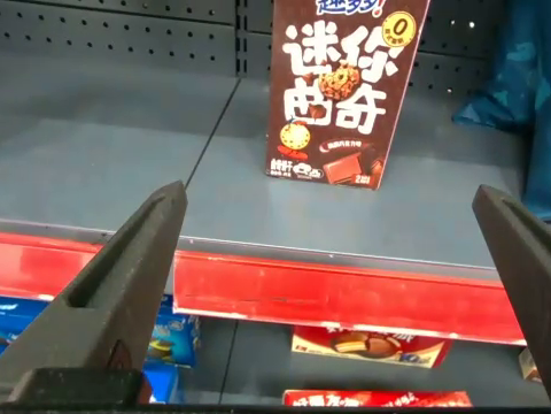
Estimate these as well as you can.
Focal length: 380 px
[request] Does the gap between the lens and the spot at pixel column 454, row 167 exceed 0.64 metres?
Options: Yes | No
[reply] No
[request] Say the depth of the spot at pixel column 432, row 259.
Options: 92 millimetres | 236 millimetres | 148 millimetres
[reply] 236 millimetres
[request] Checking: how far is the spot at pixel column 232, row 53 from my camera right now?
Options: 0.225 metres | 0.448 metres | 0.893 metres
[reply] 0.448 metres
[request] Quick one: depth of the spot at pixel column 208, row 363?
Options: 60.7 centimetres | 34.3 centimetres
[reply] 60.7 centimetres
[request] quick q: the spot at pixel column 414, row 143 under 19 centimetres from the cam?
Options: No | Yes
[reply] No
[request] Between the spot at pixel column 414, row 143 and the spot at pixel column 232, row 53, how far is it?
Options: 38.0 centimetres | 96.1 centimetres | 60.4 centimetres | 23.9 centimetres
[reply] 23.9 centimetres
